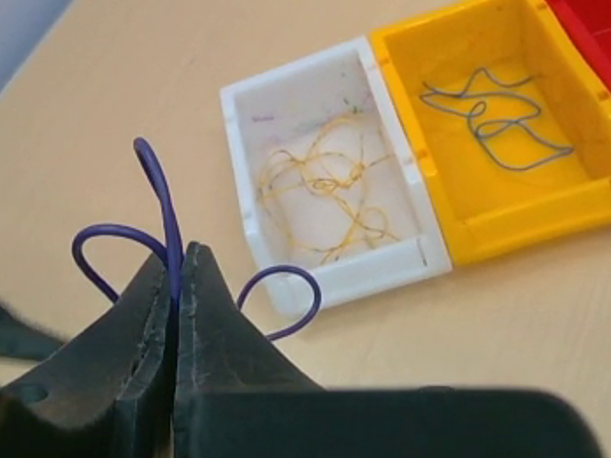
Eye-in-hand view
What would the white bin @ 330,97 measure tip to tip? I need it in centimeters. about 18.1cm
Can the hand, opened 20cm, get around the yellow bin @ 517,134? yes
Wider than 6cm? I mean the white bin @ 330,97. yes
